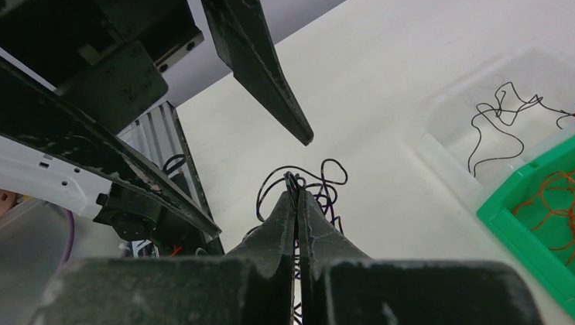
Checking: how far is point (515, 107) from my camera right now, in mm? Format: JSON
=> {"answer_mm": 417}
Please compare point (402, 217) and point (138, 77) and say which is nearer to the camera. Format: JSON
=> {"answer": "point (138, 77)"}
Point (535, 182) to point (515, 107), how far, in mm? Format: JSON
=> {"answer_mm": 142}
